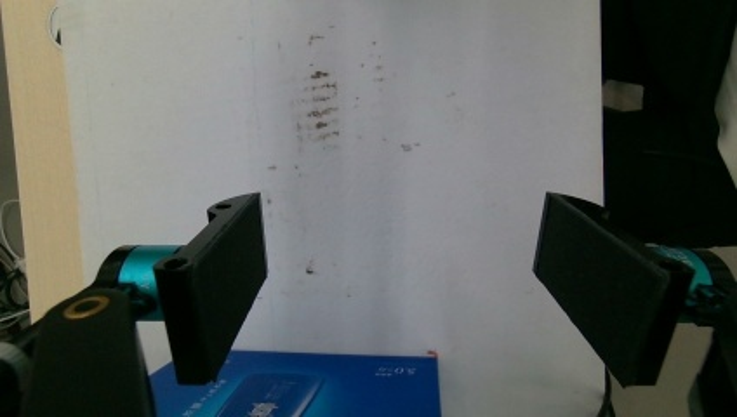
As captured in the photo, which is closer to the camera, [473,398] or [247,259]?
[247,259]

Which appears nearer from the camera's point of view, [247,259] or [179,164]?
[247,259]

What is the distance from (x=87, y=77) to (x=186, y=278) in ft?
1.402

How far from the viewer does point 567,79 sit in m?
0.314

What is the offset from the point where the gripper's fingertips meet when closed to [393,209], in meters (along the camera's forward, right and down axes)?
(0.229, 0.013, -0.007)

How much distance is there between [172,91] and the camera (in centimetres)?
36.8

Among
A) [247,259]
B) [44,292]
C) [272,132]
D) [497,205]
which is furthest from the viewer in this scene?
[44,292]

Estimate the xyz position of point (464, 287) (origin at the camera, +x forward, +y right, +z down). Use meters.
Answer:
(0.339, 0.086, 0.071)

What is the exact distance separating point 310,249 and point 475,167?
16.8cm

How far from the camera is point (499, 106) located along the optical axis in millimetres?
323

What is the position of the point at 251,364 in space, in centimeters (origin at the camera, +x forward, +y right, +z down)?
(34.1, -10.7, 14.1)

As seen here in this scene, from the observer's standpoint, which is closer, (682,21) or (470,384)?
(470,384)

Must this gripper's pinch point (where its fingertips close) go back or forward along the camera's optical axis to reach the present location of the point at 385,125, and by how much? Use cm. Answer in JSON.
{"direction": "forward", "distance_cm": 22.5}

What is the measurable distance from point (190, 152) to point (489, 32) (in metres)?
0.298

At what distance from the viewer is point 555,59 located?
0.314 metres

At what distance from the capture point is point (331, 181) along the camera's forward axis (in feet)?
1.147

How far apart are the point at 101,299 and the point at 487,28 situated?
339 mm

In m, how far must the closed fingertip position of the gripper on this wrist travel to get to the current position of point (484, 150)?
0.240

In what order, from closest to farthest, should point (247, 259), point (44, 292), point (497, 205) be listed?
point (247, 259), point (497, 205), point (44, 292)

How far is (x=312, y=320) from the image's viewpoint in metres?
0.362

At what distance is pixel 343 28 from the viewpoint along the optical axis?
0.338m

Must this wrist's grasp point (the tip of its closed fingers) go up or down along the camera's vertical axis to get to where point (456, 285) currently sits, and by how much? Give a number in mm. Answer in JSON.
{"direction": "down", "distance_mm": 62}

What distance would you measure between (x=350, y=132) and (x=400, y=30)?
0.100 m

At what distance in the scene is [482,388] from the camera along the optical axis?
1.124 feet

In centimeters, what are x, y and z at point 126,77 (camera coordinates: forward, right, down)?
(37.4, -24.3, -13.2)

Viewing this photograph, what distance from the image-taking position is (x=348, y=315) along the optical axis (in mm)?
356

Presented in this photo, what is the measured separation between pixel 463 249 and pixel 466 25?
0.637ft
